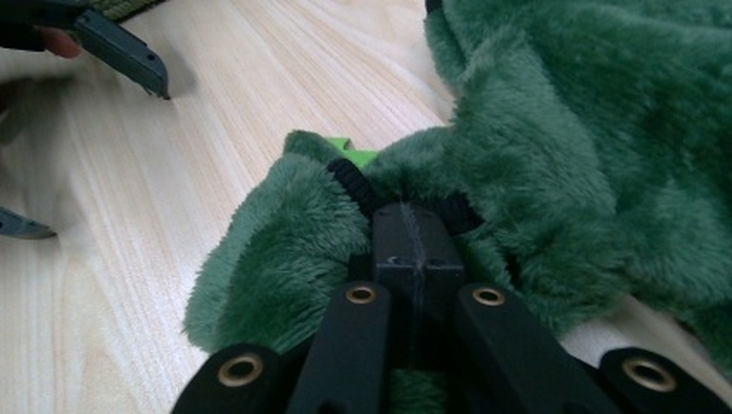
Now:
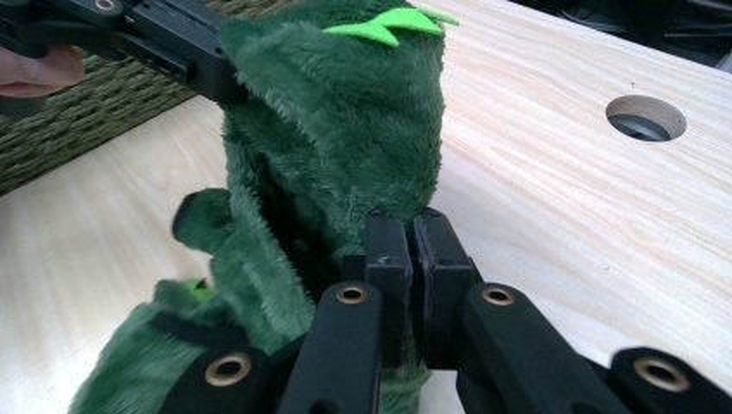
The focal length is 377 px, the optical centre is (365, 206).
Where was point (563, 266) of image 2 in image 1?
out of view
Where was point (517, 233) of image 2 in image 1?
out of view
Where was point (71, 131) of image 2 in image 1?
out of view
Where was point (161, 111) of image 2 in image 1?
out of view
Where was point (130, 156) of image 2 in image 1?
out of view
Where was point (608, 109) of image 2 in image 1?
out of view
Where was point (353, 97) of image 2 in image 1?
moved
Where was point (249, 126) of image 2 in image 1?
moved
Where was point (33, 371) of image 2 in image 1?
[212, 200]
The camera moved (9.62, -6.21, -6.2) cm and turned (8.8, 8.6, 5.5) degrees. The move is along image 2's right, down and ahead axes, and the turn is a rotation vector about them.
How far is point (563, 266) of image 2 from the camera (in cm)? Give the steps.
Match in image 1: out of view, so can't triangulate
Depth by eye ≈ 20.5 cm
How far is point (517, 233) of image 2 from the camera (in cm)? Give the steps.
Match in image 1: out of view, so can't triangulate
Depth by eye ≈ 22.0 cm
